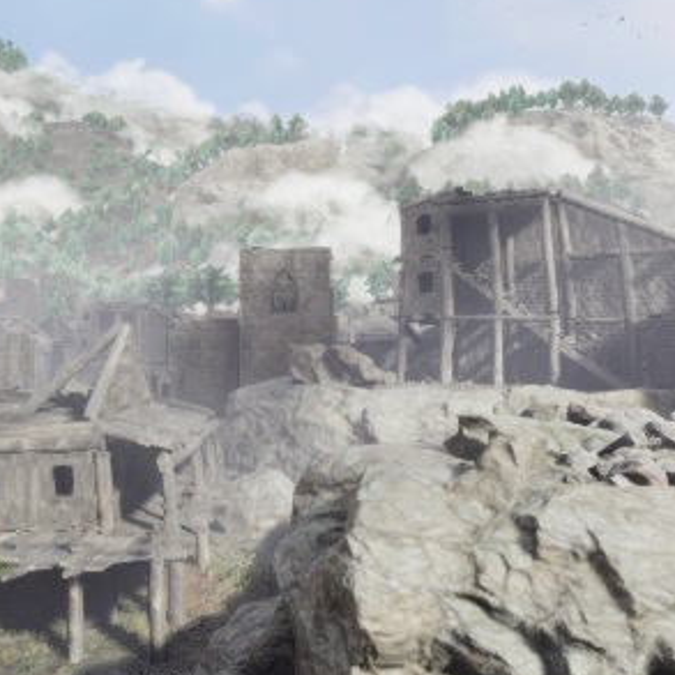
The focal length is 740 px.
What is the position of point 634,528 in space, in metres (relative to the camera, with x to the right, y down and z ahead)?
(3.12, 2.00, 8.86)

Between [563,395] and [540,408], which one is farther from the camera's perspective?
[563,395]

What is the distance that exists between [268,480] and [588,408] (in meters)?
18.9

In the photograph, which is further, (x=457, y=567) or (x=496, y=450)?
(x=496, y=450)

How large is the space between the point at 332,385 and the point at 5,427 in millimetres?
14567

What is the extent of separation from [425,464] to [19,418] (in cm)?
1799

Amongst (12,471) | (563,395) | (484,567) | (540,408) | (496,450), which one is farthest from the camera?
(12,471)

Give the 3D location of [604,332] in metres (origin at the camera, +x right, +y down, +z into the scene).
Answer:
(11.28, -0.43, 34.15)

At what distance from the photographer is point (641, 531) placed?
8.82 metres

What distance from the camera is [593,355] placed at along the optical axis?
32.3 metres

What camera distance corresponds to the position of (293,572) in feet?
35.7

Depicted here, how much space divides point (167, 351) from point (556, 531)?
68456 mm

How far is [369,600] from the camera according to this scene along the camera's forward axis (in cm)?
866

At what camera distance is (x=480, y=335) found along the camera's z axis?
36.8 m

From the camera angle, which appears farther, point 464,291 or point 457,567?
point 464,291

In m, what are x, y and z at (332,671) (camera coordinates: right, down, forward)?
(-0.14, 3.69, 8.92)

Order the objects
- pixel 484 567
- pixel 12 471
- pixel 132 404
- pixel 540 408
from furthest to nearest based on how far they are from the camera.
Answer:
pixel 132 404 → pixel 12 471 → pixel 540 408 → pixel 484 567

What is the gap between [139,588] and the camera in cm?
2428

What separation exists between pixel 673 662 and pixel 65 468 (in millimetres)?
22462

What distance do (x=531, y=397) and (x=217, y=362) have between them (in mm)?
34883

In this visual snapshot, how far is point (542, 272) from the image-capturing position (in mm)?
35461

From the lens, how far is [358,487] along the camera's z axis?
1068 cm

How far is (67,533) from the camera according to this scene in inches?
855
